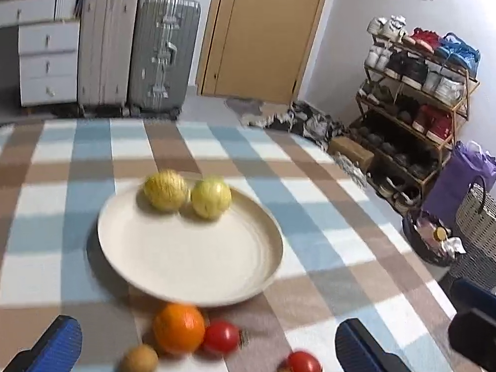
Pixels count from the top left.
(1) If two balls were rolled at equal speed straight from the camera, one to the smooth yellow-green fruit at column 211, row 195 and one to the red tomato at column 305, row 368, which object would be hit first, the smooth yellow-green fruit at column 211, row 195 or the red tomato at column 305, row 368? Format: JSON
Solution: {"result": "the red tomato"}
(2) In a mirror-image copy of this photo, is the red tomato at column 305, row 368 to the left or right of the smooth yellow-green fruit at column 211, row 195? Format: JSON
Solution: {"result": "left"}
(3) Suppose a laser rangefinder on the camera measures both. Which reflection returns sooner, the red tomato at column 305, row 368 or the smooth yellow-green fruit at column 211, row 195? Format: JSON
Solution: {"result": "the red tomato"}
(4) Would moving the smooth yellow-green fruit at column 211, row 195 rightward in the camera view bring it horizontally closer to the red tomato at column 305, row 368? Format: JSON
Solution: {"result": "yes"}
